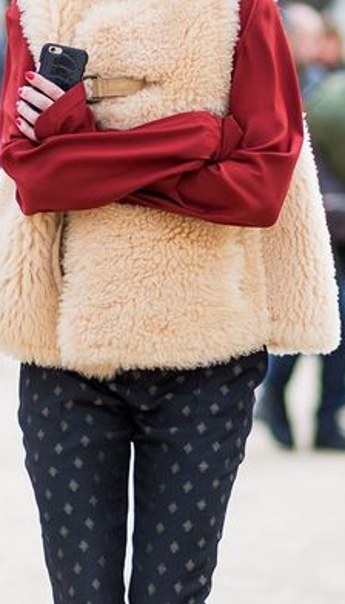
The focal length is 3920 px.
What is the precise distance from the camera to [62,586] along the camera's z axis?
589cm

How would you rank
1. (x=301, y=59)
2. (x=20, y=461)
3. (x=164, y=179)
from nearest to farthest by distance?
(x=164, y=179), (x=20, y=461), (x=301, y=59)

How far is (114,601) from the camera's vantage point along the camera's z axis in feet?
19.2

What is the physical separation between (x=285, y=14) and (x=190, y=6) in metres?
18.2

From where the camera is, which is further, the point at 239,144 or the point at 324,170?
the point at 324,170

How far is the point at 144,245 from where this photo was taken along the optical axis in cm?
584

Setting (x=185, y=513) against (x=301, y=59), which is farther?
(x=301, y=59)

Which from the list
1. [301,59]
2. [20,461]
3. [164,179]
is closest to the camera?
[164,179]

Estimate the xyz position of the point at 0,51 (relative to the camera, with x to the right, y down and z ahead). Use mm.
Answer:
(-839, -1222, 19179)

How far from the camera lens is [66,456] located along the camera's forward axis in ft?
19.2

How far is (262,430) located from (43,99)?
10.7 metres

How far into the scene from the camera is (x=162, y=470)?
19.3 feet

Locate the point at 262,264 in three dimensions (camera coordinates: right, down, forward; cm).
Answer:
(14, -6, 610)

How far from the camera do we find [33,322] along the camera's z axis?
5.90 m

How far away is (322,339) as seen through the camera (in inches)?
242

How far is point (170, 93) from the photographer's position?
583 centimetres

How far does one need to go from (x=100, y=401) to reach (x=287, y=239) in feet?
1.46

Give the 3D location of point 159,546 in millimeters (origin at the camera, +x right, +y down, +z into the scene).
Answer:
(-20, 364, 5850)

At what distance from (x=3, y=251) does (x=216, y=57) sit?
1.49 ft

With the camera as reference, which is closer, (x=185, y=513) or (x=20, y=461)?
(x=185, y=513)

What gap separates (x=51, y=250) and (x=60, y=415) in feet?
0.83

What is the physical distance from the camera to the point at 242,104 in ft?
19.2

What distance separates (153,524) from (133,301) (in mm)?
340
